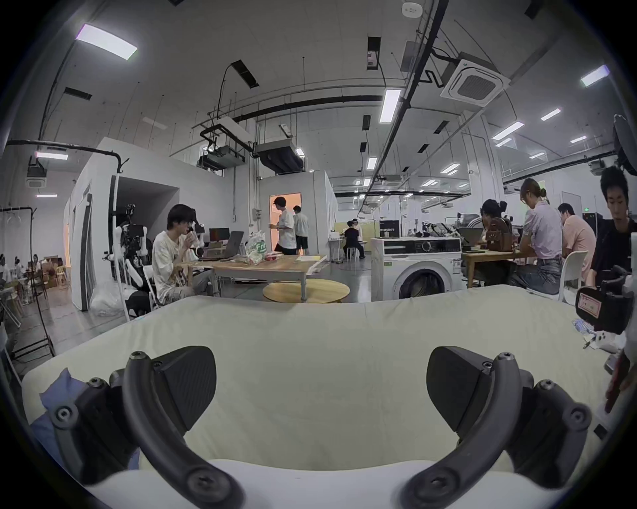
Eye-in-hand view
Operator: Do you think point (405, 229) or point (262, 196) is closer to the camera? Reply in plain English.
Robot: Looks like point (262, 196).
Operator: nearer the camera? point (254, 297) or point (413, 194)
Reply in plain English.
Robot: Point (254, 297) is the nearer one.
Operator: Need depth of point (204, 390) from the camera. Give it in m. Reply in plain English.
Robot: It's roughly 0.07 metres from the lens.
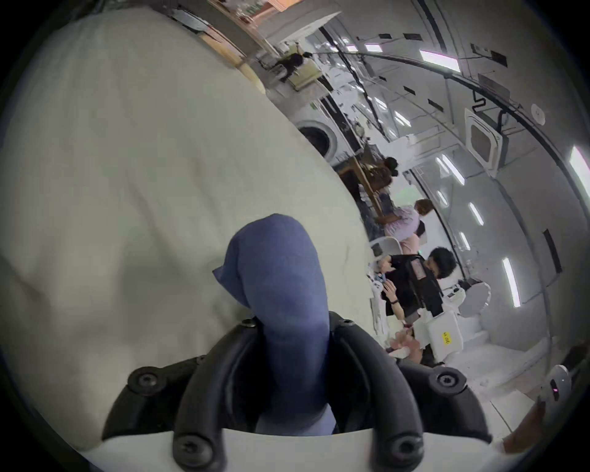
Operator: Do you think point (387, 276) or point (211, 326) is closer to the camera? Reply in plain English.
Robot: Looks like point (211, 326).
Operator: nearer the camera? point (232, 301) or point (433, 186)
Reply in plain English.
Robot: Point (232, 301) is the nearer one.
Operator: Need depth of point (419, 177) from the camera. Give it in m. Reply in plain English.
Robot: It's roughly 6.68 metres from the lens.
